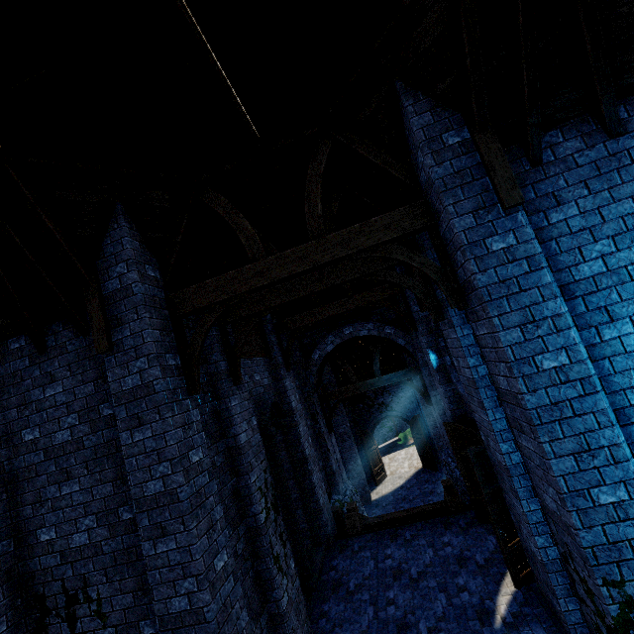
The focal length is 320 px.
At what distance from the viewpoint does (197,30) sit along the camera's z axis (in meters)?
3.33

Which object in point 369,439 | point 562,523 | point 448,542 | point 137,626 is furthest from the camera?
point 369,439

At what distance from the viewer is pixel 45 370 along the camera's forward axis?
5.22 m

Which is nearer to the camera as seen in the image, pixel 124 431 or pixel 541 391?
pixel 541 391

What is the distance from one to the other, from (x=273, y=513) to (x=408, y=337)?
8107 millimetres

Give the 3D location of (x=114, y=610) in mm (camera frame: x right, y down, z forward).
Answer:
(-2933, 4253, 4590)

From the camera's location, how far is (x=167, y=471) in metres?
4.34

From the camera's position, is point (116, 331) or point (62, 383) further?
point (62, 383)

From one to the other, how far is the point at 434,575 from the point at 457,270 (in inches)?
274

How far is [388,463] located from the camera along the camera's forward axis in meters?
23.3

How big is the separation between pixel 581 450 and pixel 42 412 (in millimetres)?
7562

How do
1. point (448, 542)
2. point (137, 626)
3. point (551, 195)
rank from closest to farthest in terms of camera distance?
1. point (551, 195)
2. point (137, 626)
3. point (448, 542)

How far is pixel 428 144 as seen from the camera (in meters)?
4.12

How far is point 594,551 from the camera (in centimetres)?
336

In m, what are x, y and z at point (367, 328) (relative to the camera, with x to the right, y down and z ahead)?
(2.02, 0.46, 12.77)

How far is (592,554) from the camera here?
11.0 feet

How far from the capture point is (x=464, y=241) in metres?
3.92

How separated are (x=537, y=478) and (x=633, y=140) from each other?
4395mm

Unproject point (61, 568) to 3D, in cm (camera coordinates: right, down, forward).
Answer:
(-387, 381, 481)

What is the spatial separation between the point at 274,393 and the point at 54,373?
5.52 metres

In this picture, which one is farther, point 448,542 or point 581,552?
point 448,542

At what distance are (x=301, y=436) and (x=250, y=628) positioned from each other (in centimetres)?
525

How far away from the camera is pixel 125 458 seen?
4484 millimetres
